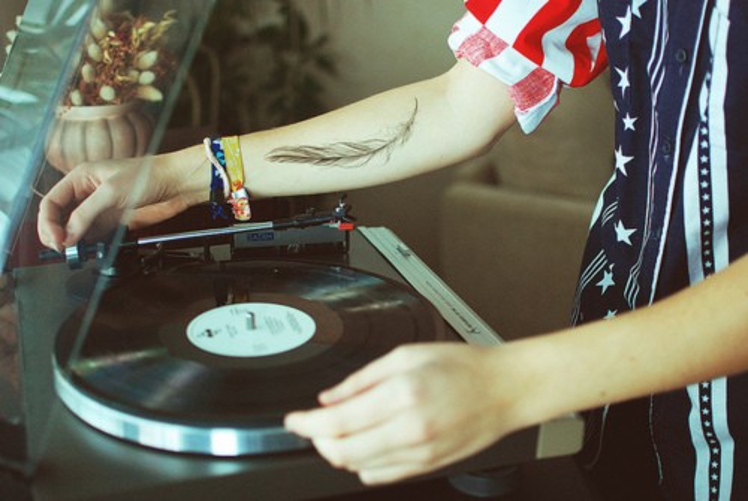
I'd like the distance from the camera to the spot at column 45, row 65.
~0.880m

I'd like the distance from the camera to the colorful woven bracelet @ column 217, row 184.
~1.081m

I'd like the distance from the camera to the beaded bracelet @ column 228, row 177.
~1.080m

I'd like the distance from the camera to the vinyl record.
~0.855m

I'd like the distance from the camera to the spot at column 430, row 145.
~1.110m

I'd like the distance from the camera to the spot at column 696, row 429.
~0.940m

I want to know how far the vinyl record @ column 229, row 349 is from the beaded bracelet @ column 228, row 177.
~0.262m

